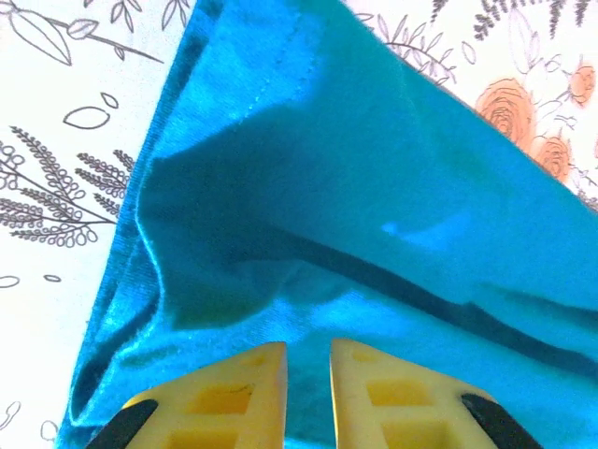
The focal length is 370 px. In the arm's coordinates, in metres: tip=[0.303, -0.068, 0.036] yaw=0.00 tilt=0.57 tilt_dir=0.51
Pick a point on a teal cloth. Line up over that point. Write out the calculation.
Teal cloth: at (319, 196)
Where the gripper would land: (282, 332)
Error right in the picture ≈ 0.013 m
Error up in the picture ≈ 0.039 m
Picture right, in the arm's axes = (cos(yaw), sin(yaw)) = (cos(0.00), sin(0.00)) = (1.000, 0.000)
Picture up, in the arm's axes = (-sin(yaw), cos(yaw)) = (0.000, 1.000)
Move = error right × picture right + error up × picture up = 0.013 × (1.000, 0.000) + 0.039 × (0.000, 1.000) = (0.013, 0.039) m
Goal = tip + move = (0.303, -0.068) + (0.013, 0.039) = (0.316, -0.029) m
Length of the move = √(0.013² + 0.039²) = 0.041 m
Lined up already (within 0.02 m)? 0.041 ≥ 0.02, so no
